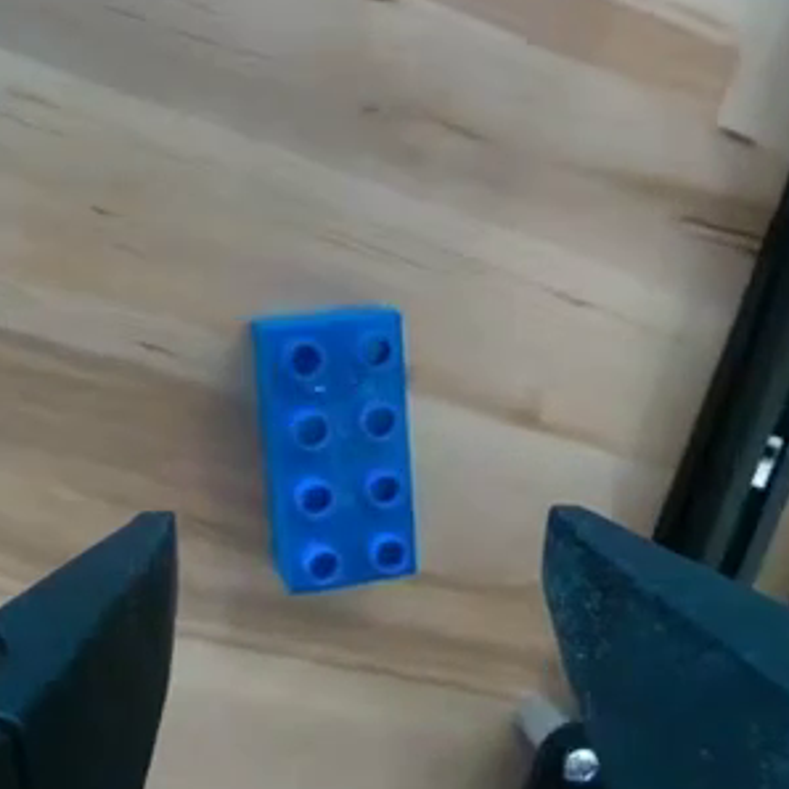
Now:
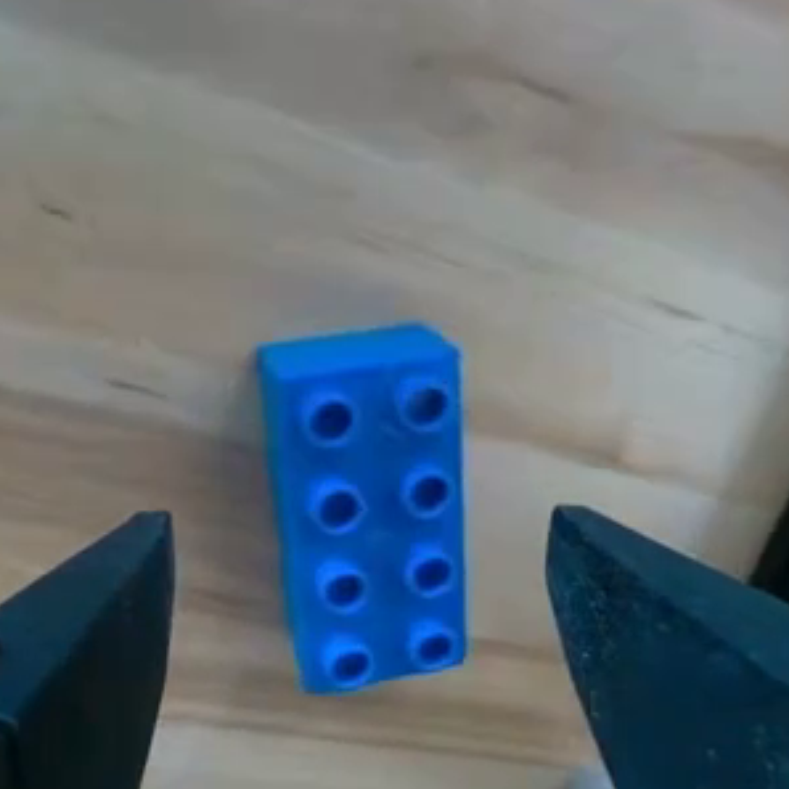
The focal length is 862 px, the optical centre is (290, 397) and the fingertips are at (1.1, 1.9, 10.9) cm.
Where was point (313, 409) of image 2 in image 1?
[292, 363]
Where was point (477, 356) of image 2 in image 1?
[419, 330]
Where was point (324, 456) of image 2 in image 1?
[300, 393]
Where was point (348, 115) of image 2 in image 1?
[318, 145]
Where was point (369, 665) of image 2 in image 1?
[338, 566]
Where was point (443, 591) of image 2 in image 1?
[394, 502]
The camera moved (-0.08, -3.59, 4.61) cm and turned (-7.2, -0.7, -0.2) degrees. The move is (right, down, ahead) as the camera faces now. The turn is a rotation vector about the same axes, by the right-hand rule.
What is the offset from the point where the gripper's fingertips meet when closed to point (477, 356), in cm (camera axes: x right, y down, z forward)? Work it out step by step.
In image 1: (419, 330)
Lens distortion: small
With the camera's turn undone = (419, 330) rotated by (7.2, 0.7, 0.2) degrees = (433, 220)
Shift in y = 220 − 356 = -136 px
Pixels from centre = 220 − 397 = -177 px
Depth = (focal length × move down − pixels from centre × move ahead) / shift = (862 × (-3.59) − (-177) × 4.61) / (-136) = (-3094.58 − (-815.97)) / (-136) = -2278.61 / (-136) = 16.8 cm
Right of the camera = (x − centre x) × depth / focal length = (477 − 290) × 16.8 / 862 = 3.6 cm
Down from the camera = (y − centre y) × depth / focal length = (356 − 397) × 16.8 / 862 = -0.8 cm
Offset = (right, down, depth) − fingertips = (3.6, -0.8, 16.8) − (1.1, 1.9, 10.9) = (2.5, -2.7, 5.9) cm
Would closing now pinch that exact spot? no
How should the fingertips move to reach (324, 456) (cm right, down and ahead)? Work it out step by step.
In image 1: (300, 393)
Lens distortion: small
With the camera's turn undone = (300, 393) rotated by (7.2, 0.7, 0.2) degrees = (311, 284)
Shift in y = 284 − 456 = -172 px
Pixels from centre = 284 − 397 = -113 px
Depth = (focal length × move down − pixels from centre × move ahead) / shift = (862 × (-3.59) − (-113) × 4.61) / (-172) = (-3094.58 − (-520.93)) / (-172) = -2573.65 / (-172) = 15.0 cm
Right of the camera = (x − centre x) × depth / focal length = (324 − 290) × 15.0 / 862 = 0.6 cm
Down from the camera = (y − centre y) × depth / focal length = (456 − 397) × 15.0 / 862 = 1.0 cm
Offset = (right, down, depth) − fingertips = (0.6, 1.0, 15.0) − (1.1, 1.9, 10.9) = (-0.5, -0.9, 4.1) cm
Would closing now pinch that exact spot? no
